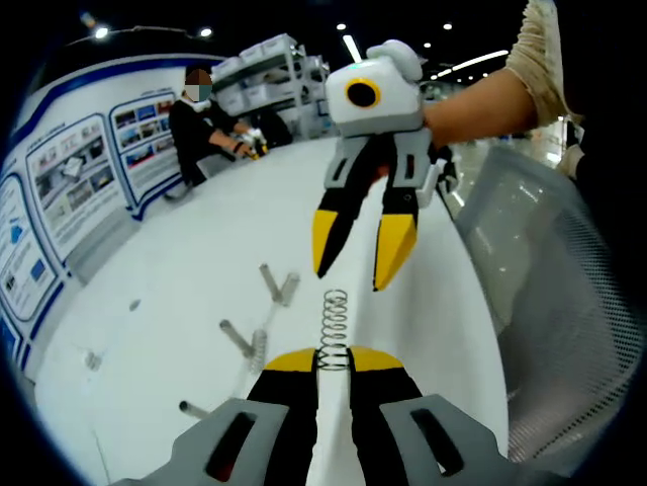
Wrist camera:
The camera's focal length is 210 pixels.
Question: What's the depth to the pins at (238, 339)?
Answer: It's 186 millimetres away.

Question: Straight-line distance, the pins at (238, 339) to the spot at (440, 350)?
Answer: approx 200 millimetres

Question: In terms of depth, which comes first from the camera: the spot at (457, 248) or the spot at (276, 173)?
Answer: The spot at (457, 248) is closer to the camera.

